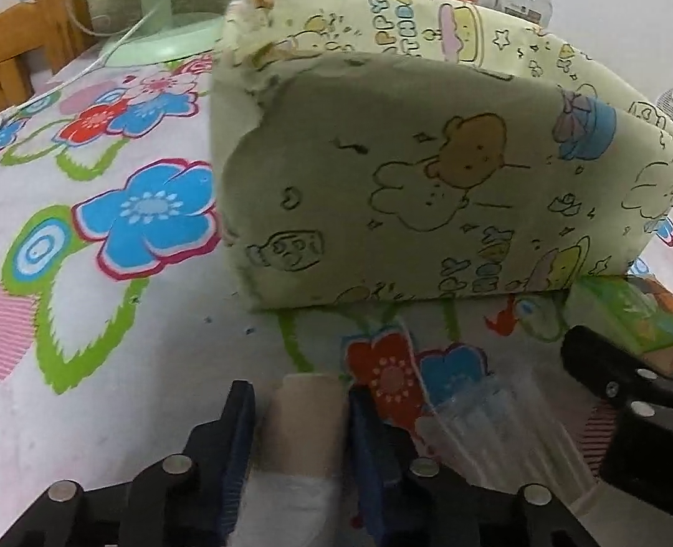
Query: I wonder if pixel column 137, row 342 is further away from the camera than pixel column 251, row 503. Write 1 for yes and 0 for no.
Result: 1
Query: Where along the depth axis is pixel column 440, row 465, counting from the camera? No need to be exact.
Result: 0.08 m.
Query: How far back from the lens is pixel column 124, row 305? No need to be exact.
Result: 0.14 m.
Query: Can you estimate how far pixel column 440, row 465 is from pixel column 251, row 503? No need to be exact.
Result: 0.05 m.
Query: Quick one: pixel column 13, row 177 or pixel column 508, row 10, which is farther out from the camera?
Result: Pixel column 508, row 10.
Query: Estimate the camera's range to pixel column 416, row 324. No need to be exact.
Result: 0.15 m.
